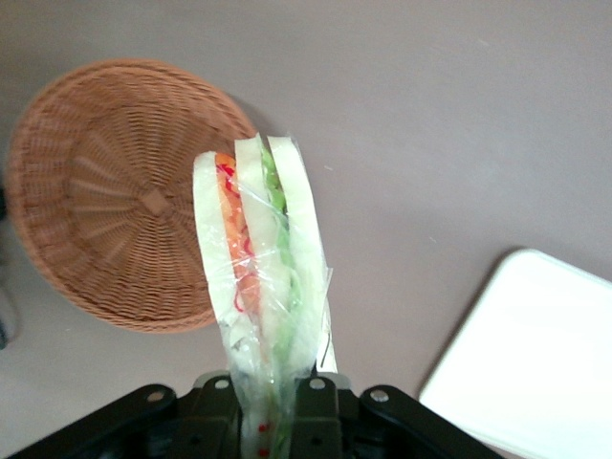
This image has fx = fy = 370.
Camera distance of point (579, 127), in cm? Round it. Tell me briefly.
Its depth is about 40 centimeters.
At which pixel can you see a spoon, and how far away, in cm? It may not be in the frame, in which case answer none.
none
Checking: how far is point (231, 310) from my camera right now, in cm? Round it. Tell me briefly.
Point (231, 310) sits about 12 centimeters away.
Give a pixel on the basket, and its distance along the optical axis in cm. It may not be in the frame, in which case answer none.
(115, 229), 44 centimeters
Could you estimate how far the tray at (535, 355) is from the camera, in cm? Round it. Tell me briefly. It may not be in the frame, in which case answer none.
Depth: 48 centimeters.
